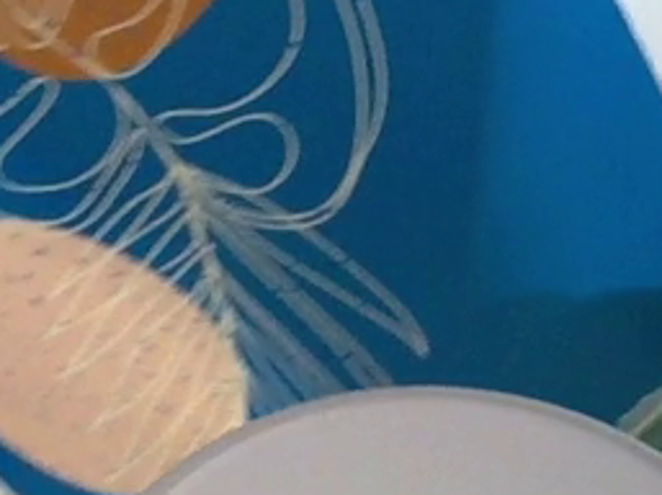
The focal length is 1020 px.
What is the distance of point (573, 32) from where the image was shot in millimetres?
315

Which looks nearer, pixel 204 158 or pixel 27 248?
pixel 204 158

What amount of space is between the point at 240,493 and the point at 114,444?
46.2 cm

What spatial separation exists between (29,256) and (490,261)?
0.205 metres

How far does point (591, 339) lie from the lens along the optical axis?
381mm

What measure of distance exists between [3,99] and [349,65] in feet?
0.474

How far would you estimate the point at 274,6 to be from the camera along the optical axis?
34.3cm

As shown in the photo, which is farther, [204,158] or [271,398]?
[271,398]

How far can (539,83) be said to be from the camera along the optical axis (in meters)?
0.328

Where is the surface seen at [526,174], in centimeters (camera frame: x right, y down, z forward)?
(6.8, -2.5, 34.9)

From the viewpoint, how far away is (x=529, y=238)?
1.195 ft

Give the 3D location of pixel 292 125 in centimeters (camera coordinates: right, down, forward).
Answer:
(-1.3, -4.4, 36.8)

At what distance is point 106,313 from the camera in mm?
457

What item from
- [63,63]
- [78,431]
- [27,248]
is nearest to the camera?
[63,63]

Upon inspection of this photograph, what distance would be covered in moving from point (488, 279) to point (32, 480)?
30.2 centimetres

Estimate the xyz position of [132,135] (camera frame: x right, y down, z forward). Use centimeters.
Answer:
(-7.5, -4.2, 39.4)

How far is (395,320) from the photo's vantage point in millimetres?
407

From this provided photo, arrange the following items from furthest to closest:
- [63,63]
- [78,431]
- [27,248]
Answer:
[78,431] > [27,248] > [63,63]

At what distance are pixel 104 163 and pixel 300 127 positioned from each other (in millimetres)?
87

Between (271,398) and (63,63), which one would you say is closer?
(63,63)

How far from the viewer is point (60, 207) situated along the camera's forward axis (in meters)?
0.427

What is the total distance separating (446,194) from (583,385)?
100mm

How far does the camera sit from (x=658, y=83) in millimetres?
315
